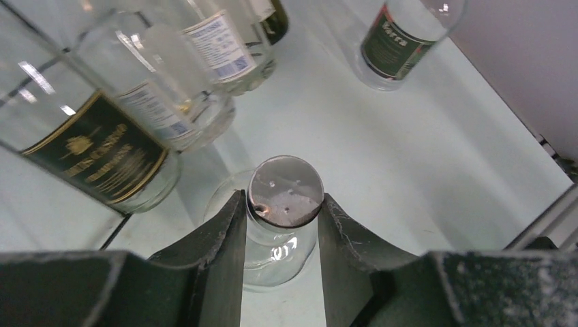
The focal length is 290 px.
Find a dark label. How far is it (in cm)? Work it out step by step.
Position in the image: (99, 151)
Edge pixels: (62, 124), (139, 190)
Size in the image = sqrt((139 - 62)^2 + (190 - 124)^2) = 101 px
True size: about 7.9 cm
Distance = focal length * true size / size in the image = 290 * 7.9 / 101 = 22.7 cm
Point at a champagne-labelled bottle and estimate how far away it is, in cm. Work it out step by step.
Position in the image: (67, 127)
Edge pixels: (31, 160), (95, 85)
Size in the image = sqrt((95 - 31)^2 + (160 - 85)^2) = 99 px
True size: about 7.5 cm
Distance = focal length * true size / size in the image = 290 * 7.5 / 99 = 22.0 cm
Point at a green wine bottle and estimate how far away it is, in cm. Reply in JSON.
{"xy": [273, 17], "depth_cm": 37.6}
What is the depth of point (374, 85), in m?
0.447
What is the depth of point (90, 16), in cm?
22.9
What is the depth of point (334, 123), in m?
0.418
